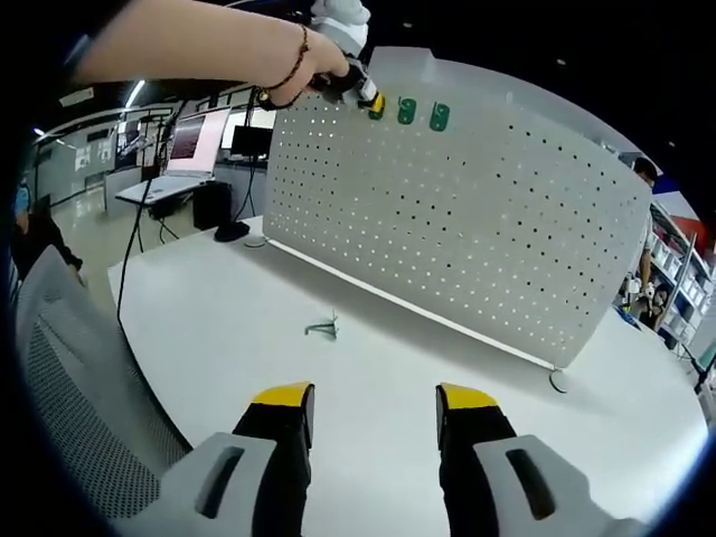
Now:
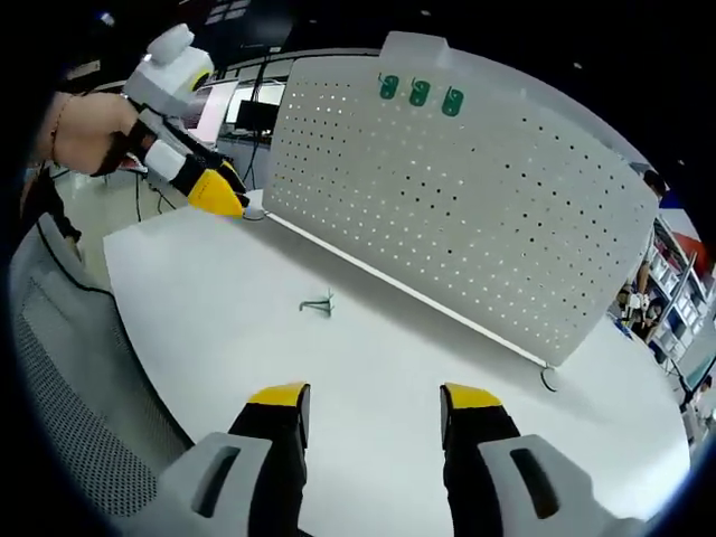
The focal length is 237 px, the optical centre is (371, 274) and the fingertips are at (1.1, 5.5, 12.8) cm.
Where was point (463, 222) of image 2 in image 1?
[460, 235]
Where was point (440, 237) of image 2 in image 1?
[438, 253]
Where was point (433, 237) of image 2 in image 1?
[432, 253]
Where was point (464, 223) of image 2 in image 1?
[461, 236]
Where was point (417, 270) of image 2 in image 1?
[419, 286]
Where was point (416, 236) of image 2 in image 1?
[415, 253]
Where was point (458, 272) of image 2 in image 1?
[458, 285]
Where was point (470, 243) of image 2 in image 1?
[468, 255]
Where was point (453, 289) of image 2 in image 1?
[455, 302]
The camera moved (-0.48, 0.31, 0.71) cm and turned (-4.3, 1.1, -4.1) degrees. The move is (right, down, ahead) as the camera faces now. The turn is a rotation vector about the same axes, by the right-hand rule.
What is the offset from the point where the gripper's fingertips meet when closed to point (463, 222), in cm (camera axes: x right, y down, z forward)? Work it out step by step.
Same point in image 1: (460, 235)
Lens distortion: small
Without the rotation = (460, 235) rotated by (4.3, -1.1, 4.1) degrees = (459, 223)
Shift in x = 459 - 463 = -4 px, too small to triangulate
Depth ~ 32.0 cm
Right of the camera ~ 13.4 cm
Down from the camera ~ -7.6 cm
From the fingertips = (right, down, depth) - fingertips = (13.4, -7.6, 32.0) - (1.1, 5.5, 12.8) = (12.3, -13.1, 19.2) cm
Between the fingers? no
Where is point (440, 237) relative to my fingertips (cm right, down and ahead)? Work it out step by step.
Same point in image 1: (438, 253)
Lens distortion: small
Without the rotation = (438, 253) rotated by (4.3, -1.1, 4.1) degrees = (436, 240)
Shift in x = 436 - 440 = -4 px, too small to triangulate
Depth ~ 34.4 cm
Right of the camera ~ 10.3 cm
Down from the camera ~ -5.5 cm
From the fingertips = (right, down, depth) - fingertips = (10.3, -5.5, 34.4) - (1.1, 5.5, 12.8) = (9.2, -11.0, 21.6) cm
Between the fingers? no
